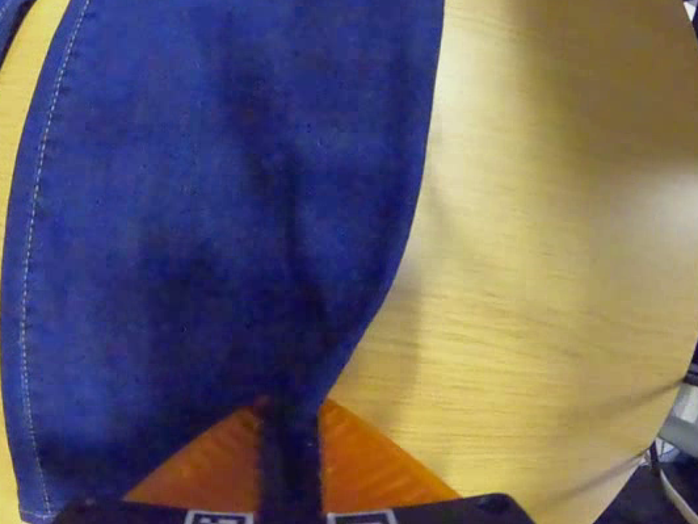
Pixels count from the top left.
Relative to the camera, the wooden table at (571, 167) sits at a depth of 159 millimetres.
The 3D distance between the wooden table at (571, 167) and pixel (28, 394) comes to 267 millimetres.
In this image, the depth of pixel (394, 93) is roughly 154 millimetres.
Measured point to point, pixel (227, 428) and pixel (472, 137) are 149 millimetres apart.
